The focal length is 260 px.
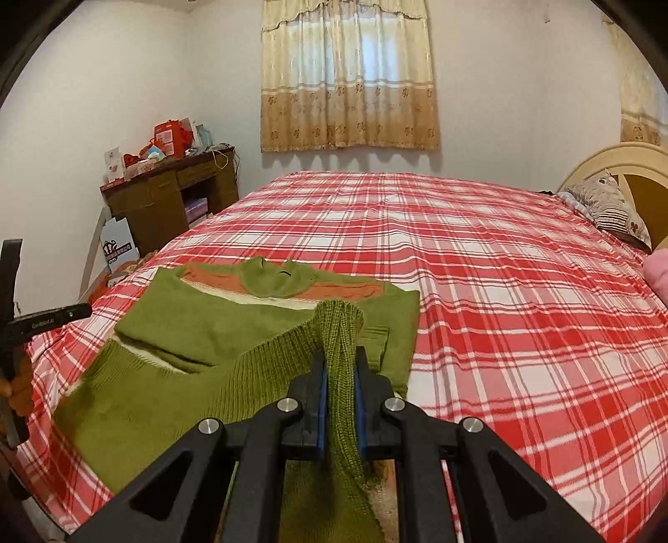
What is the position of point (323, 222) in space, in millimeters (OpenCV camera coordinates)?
(-33, -161, 620)

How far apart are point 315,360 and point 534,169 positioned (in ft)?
8.384

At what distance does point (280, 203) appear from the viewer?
79.6 cm

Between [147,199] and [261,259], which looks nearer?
[261,259]

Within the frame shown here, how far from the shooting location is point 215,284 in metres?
0.388

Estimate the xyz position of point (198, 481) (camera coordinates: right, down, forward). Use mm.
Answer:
(-34, 48, 43)

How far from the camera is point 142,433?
14.5 cm

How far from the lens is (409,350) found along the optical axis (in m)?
0.255

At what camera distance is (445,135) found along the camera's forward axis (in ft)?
5.591

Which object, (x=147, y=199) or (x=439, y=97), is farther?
(x=439, y=97)

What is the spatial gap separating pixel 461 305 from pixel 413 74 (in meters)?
2.075

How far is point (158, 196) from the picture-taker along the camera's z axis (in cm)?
129.7

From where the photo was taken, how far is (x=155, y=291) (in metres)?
0.338

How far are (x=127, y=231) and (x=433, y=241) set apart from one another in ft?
6.260

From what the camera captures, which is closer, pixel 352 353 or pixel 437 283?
pixel 352 353

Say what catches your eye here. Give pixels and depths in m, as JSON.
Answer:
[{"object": "red-and-white checked bedsheet", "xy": [501, 293], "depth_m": 0.349}, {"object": "beige curtain", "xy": [348, 84], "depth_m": 1.576}]

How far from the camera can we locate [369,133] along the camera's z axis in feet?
5.859

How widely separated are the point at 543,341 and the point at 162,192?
1.913m
